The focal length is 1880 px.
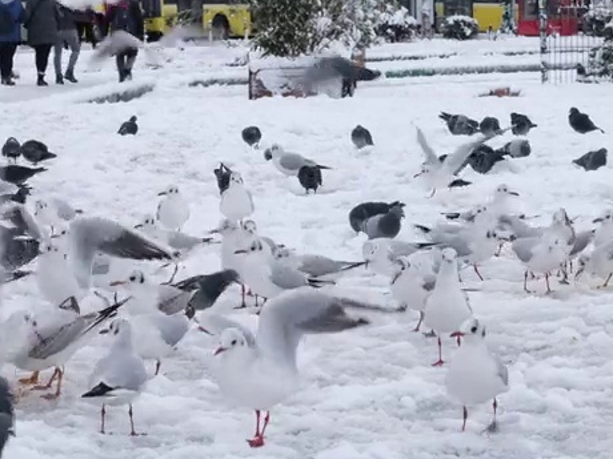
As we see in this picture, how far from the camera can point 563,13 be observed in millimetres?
31639

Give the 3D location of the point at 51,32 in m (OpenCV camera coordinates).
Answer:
(-3.08, -2.39, 22.88)

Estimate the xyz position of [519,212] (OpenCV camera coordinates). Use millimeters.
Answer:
(1312, -106, 11533)

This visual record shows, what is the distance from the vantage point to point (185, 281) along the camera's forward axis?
8.45 meters

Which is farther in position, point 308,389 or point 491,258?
point 491,258

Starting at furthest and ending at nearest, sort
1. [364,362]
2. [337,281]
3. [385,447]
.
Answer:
[337,281], [364,362], [385,447]

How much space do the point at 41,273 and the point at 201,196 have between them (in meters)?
4.85

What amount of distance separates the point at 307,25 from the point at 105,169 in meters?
9.51

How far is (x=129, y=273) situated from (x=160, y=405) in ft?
7.12

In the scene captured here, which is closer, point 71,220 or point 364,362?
point 364,362

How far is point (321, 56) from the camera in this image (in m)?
22.9

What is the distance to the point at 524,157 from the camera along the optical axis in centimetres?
1465

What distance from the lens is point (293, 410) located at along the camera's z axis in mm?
7233

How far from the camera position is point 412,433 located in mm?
6868

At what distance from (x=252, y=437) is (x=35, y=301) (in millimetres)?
2876

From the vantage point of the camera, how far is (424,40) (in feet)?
144

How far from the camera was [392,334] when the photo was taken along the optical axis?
8647 mm

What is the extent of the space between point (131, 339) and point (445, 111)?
12.0 meters

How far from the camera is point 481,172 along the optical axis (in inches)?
538

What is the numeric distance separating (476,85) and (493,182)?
10709mm

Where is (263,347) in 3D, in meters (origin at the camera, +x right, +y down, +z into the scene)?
(-0.15, 0.43, 6.80)

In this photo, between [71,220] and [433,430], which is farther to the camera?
[71,220]

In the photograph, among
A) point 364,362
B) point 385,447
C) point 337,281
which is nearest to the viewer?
point 385,447
